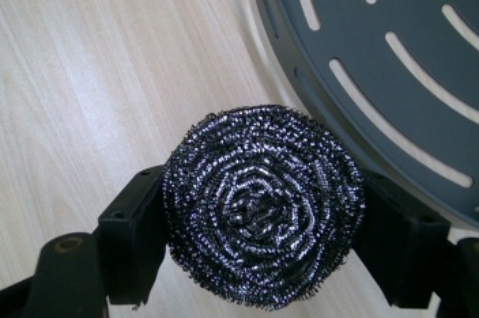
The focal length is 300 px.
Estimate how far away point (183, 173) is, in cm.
8.1
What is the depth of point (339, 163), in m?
0.079
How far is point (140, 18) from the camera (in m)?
0.189
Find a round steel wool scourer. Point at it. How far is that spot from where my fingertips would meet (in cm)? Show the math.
Where the fingertips would meet: at (251, 180), depth ~ 11.2 cm
Round steel wool scourer: at (263, 180), depth ~ 7.8 cm
Forward = object depth - fingertip depth = 7.8 - 11.2 = -3.4 cm
Right of the fingertips ~ 0.0 cm
Down from the fingertips ~ -0.2 cm
Straight-line distance = sqrt(forward**2 + right**2 + down**2) = sqrt((-3.4)**2 + 0.0**2 + (-0.2)**2) = 3.4 cm
